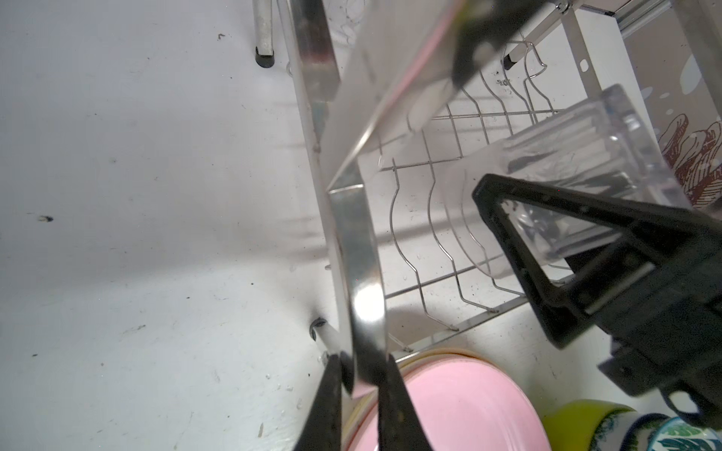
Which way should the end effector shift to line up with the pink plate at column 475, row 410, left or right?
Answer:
right
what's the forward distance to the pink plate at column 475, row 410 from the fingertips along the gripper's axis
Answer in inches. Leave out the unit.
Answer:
2.3
